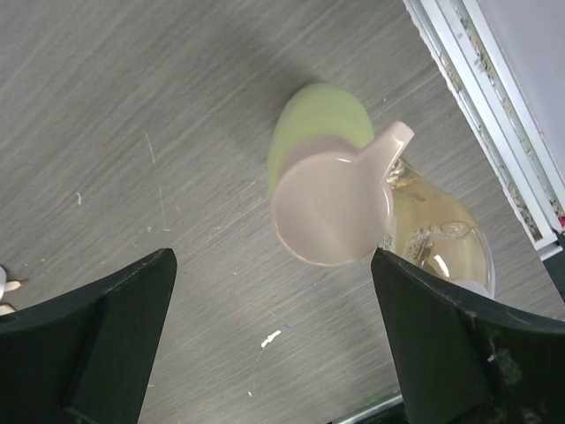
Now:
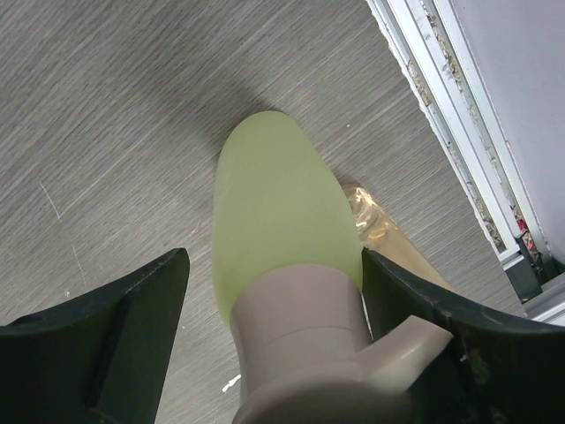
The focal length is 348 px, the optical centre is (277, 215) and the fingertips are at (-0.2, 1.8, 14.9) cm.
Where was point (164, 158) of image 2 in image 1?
[236, 119]
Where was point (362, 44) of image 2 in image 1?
[397, 33]
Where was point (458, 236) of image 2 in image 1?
[487, 213]
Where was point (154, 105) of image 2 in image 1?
[234, 76]
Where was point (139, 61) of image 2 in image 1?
[227, 42]
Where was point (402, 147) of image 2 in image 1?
[432, 122]
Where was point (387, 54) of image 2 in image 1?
[419, 41]
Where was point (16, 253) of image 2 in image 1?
[119, 188]
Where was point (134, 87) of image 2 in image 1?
[222, 62]
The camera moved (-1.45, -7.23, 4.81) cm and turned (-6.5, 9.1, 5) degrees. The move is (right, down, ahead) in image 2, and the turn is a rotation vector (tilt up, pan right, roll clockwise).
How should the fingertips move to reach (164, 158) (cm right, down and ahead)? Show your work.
In image 1: (236, 119)
Lens distortion: small
With the camera's turn undone = (236, 119) rotated by (6.5, -9.1, -5) degrees = (165, 78)
Parallax in y = 78 - 158 = -80 px
Pixels from centre = 78 - 215 = -137 px
Depth = (focal length × move down - pixels from centre × move ahead) / parallax = (348 × (-7.23) - (-137) × 4.81) / (-80) = (-2516.04 - (-658.97)) / (-80) = -1857.07 / (-80) = 23.2 cm
Right of the camera = (x - centre x) × depth / focal length = (164 - 277) × 23.2 / 348 = -7.5 cm
Down from the camera = (y - centre y) × depth / focal length = (158 - 215) × 23.2 / 348 = -3.8 cm
From the fingertips = (right, down, depth) - fingertips = (-7.5, -3.8, 23.2) - (-0.2, 1.8, 14.9) = (-7.3, -5.6, 8.3) cm
Between the fingers? no
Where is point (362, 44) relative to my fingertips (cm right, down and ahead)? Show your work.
In image 1: (397, 33)
Lens distortion: small
With the camera's turn undone = (397, 33) rotated by (6.5, -9.1, -5) degrees = (326, -20)
Parallax in y = -20 - 44 = -64 px
Pixels from centre = -20 - 215 = -235 px
Depth = (focal length × move down - pixels from centre × move ahead) / parallax = (348 × (-7.23) - (-235) × 4.81) / (-64) = (-2516.04 - (-1130.35)) / (-64) = -1385.69 / (-64) = 21.7 cm
Right of the camera = (x - centre x) × depth / focal length = (362 - 277) × 21.7 / 348 = 5.3 cm
Down from the camera = (y - centre y) × depth / focal length = (44 - 215) × 21.7 / 348 = -10.7 cm
From the fingertips = (right, down, depth) - fingertips = (5.3, -10.7, 21.7) - (-0.2, 1.8, 14.9) = (5.5, -12.5, 6.8) cm
Between the fingers? no
